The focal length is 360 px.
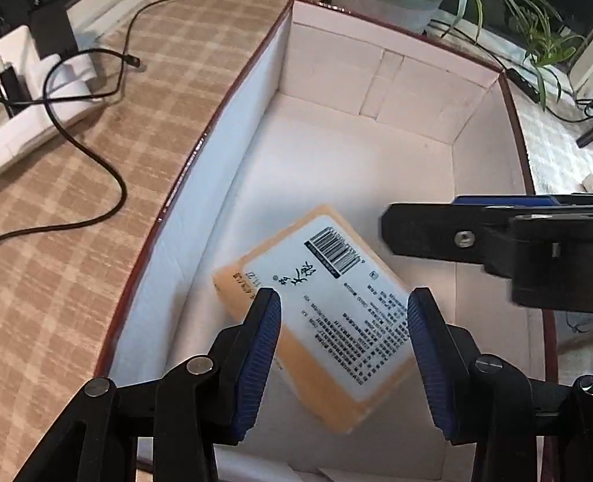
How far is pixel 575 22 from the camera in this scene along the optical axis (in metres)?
0.363

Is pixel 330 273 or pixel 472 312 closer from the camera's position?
pixel 330 273

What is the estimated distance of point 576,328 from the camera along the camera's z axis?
8.47 inches

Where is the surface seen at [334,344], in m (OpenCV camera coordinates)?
(0.018, 0.052, 0.175)

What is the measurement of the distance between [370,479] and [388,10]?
0.416 m

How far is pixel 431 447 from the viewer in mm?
194

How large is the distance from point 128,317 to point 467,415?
0.112 meters

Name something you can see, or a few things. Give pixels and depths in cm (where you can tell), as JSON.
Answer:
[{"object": "maroon box", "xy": [166, 213], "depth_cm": 13.8}, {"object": "power strip", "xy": [13, 143]}, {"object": "checked cloth", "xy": [61, 190], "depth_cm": 23.6}]

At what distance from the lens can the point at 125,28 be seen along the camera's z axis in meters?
0.339

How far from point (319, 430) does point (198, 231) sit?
137 mm

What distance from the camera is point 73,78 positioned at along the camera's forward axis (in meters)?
0.241

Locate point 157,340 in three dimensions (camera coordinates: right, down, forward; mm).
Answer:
(-71, 51, 168)

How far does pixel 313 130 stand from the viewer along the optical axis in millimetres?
301

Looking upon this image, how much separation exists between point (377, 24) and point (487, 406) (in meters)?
0.267

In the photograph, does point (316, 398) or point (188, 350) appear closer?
point (316, 398)

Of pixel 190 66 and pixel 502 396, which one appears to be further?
pixel 190 66

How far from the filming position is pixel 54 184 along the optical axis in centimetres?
23.7

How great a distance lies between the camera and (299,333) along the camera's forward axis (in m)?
0.176
